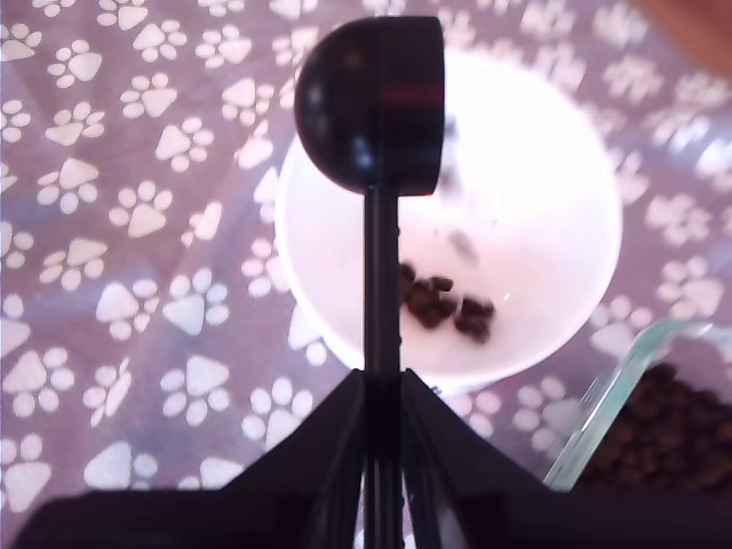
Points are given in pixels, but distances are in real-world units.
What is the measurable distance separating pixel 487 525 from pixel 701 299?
24.8cm

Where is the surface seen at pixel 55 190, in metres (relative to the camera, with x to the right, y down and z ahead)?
(-0.169, -0.046, 0.276)

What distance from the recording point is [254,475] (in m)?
0.082

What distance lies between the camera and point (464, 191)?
23.1 cm

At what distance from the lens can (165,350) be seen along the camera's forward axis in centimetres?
24.6

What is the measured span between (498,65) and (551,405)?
5.92 inches

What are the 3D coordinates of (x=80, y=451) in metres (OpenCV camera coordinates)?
(-0.130, 0.077, 0.231)

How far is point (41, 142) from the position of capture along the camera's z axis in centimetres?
28.7

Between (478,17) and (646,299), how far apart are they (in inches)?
7.85

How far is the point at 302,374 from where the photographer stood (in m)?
0.245

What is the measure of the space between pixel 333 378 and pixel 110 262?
0.127 m

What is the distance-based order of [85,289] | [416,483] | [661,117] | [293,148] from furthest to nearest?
[661,117] > [85,289] > [293,148] > [416,483]

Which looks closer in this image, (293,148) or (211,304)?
(293,148)

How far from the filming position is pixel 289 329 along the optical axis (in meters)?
0.253

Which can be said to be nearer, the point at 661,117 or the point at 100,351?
the point at 100,351

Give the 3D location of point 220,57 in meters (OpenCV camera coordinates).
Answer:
(-0.091, -0.131, 0.309)

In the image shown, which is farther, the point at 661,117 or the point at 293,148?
the point at 661,117

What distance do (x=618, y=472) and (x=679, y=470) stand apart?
2.1 cm

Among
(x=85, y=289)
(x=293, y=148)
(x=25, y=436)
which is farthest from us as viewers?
(x=85, y=289)

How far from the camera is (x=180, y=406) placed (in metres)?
0.238

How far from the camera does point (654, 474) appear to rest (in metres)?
0.192

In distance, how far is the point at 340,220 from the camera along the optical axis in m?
0.216

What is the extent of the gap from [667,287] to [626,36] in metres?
0.168
